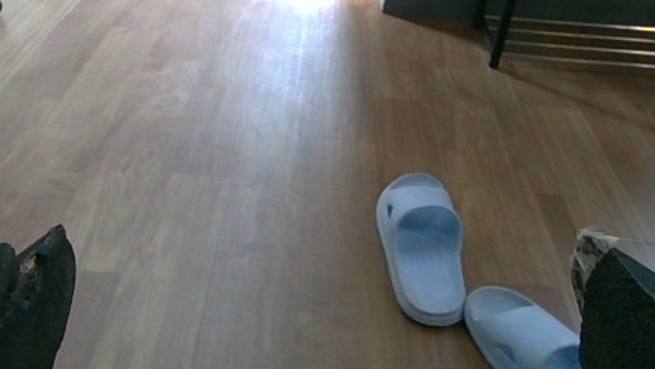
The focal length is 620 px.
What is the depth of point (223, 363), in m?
0.64
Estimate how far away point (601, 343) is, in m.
0.09
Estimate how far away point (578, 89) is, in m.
1.10
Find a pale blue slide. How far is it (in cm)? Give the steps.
Position in the image: (418, 220)
Edge pixels: (406, 174), (444, 325)
Span in pixels = sqrt((444 - 406)^2 + (325 - 174)^2) = 156 px
Actual span: about 19.6 cm
Distance = focal length * actual span / span in pixels = 620 * 19.6 / 156 = 77.9 cm
